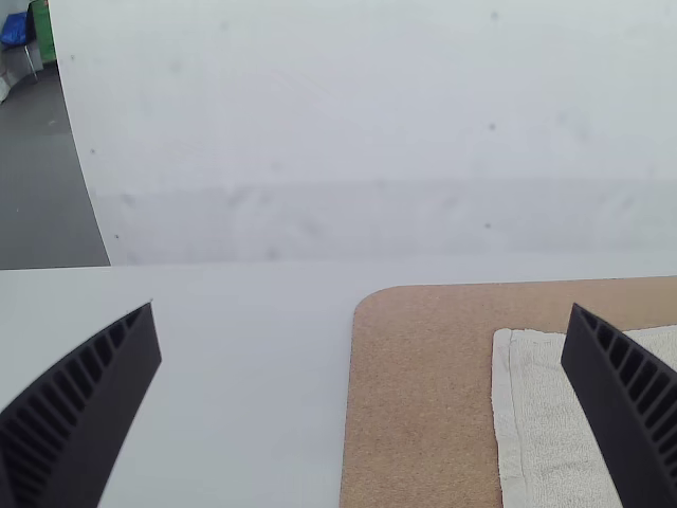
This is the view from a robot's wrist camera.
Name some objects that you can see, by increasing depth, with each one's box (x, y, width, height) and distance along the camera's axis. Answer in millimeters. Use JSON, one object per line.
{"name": "white cloth", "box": [492, 326, 185, 182], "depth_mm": 322}
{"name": "brown mat", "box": [341, 277, 336, 231], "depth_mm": 348}

